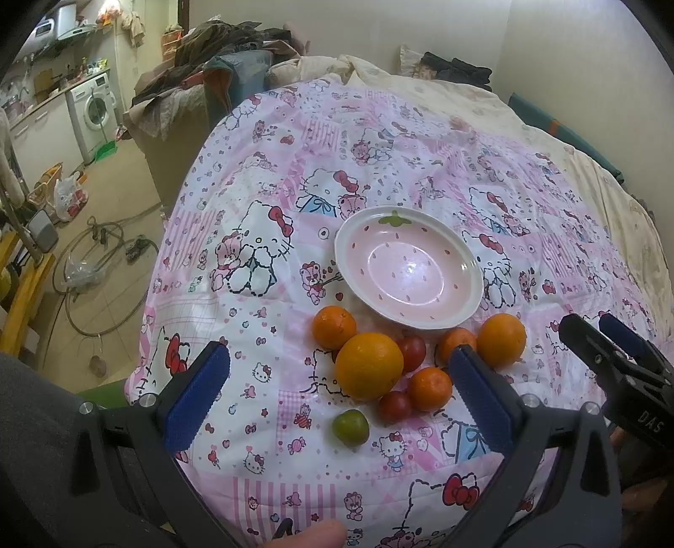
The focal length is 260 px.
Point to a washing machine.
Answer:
[95, 110]

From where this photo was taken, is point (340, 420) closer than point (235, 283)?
Yes

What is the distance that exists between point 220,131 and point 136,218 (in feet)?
3.256

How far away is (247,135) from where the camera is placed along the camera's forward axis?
0.424 meters

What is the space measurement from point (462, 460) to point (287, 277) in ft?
0.843

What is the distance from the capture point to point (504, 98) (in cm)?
113.0

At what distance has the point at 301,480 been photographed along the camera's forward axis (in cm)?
15.4

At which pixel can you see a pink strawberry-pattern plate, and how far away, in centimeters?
(407, 270), 33.2 centimeters

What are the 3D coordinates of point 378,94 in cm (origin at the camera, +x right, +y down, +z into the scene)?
(12.8, -56.1, 68.5)

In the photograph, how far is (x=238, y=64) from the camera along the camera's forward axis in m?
0.362

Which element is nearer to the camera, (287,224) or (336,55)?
(287,224)

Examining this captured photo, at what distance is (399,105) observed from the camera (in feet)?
2.267

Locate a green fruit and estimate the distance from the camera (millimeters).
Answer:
(351, 427), 180 millimeters

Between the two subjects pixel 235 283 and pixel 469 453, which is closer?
pixel 469 453

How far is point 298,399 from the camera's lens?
0.202 metres

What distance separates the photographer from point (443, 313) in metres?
0.283

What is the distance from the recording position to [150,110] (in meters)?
0.491

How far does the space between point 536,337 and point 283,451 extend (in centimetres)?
33.1

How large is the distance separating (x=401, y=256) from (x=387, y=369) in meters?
0.181

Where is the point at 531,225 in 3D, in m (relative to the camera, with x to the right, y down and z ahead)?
(0.378, -0.088, 0.401)
